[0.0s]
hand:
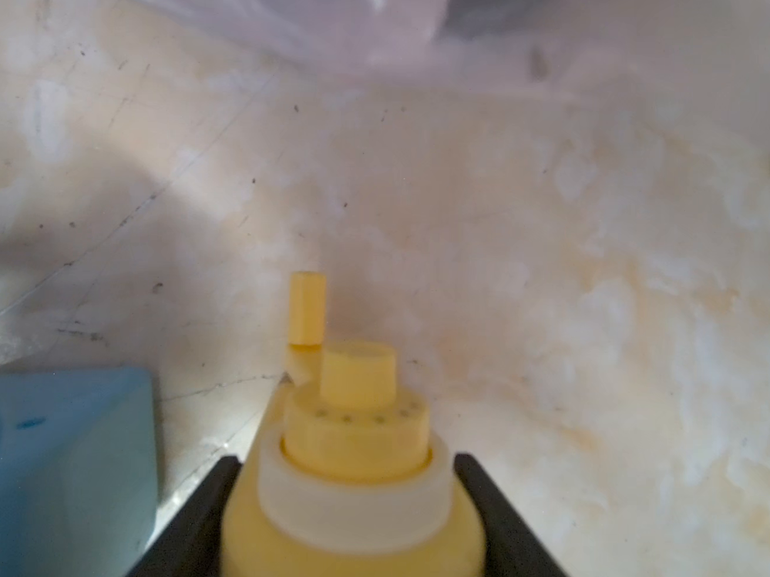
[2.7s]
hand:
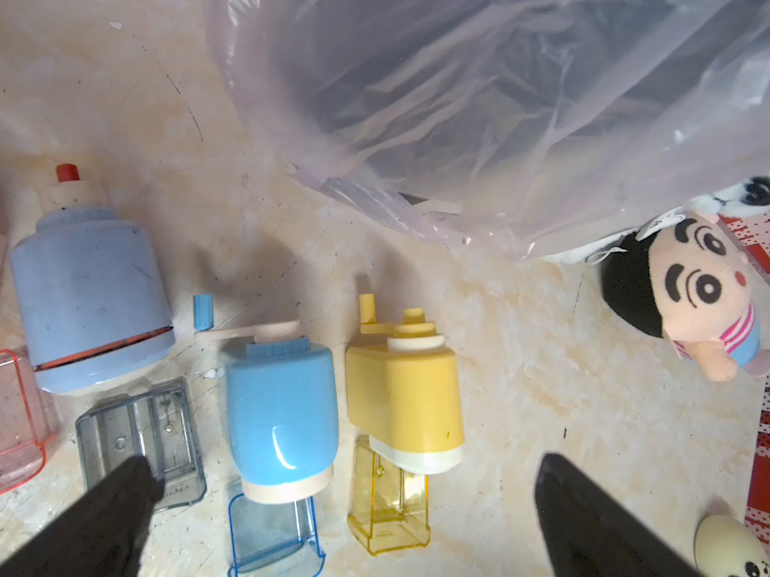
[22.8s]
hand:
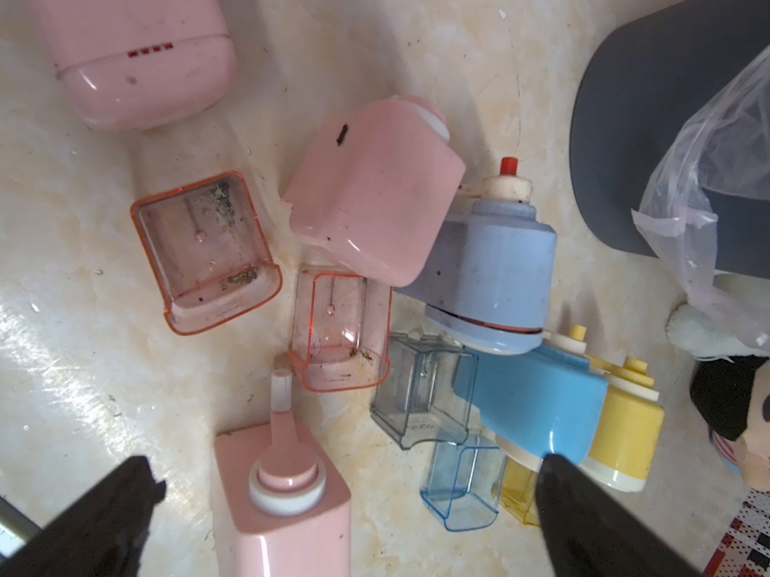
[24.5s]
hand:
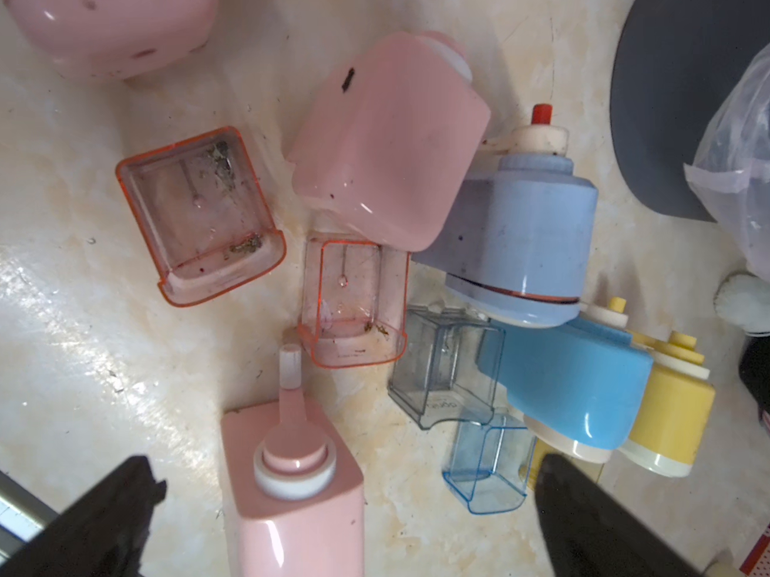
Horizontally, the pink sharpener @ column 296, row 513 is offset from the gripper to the left.
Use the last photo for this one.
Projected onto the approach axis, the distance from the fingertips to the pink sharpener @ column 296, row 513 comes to 3.2 cm.
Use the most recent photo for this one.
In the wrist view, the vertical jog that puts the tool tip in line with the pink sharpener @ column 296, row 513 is 6.6 cm down.
